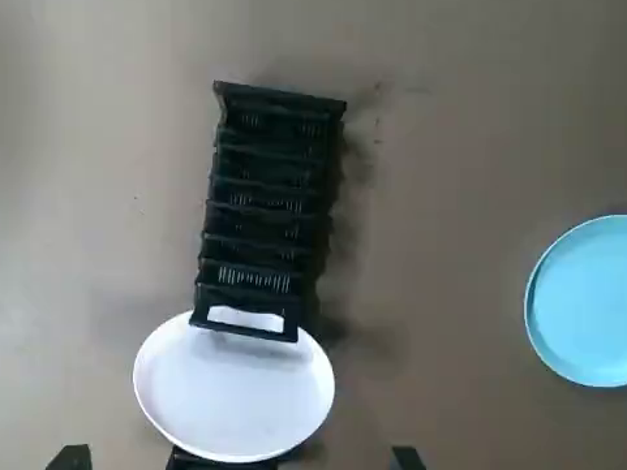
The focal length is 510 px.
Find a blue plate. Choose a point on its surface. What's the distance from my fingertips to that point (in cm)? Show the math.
Where the fingertips would meet: pixel (243, 451), depth ≈ 15.6 cm
Blue plate: pixel (606, 288), depth ≈ 53.5 cm
Forward = object depth - fingertip depth = 53.5 - 15.6 = 37.9 cm
Right of the fingertips ≈ 36.7 cm
Down from the fingertips ≈ -4.0 cm
Total distance = √(forward² + right² + down²) = √(37.9² + 36.7² + (-4.0)²) = 52.9 cm
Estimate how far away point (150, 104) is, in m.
0.523
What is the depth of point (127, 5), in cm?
50.7
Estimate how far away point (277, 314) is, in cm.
51.4
